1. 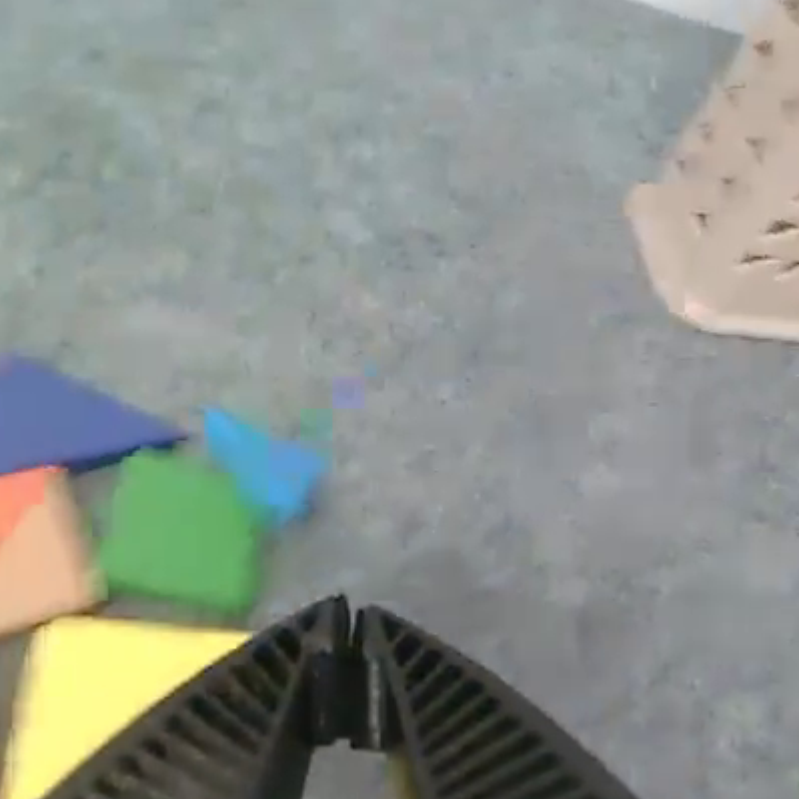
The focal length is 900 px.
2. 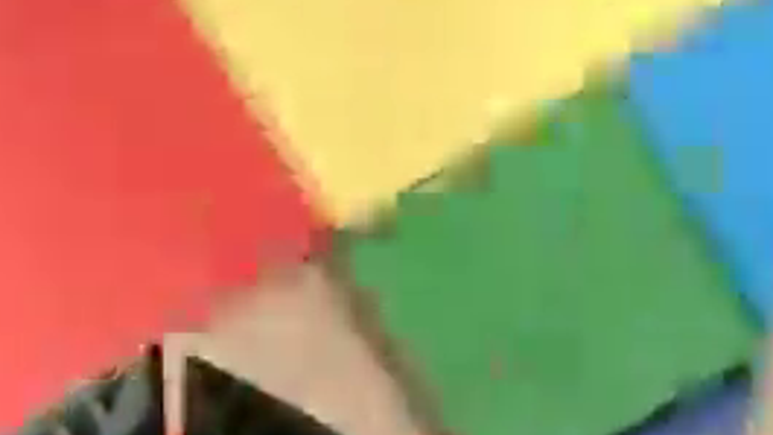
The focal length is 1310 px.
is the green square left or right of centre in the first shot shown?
Left.
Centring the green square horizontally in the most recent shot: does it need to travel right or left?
Left.
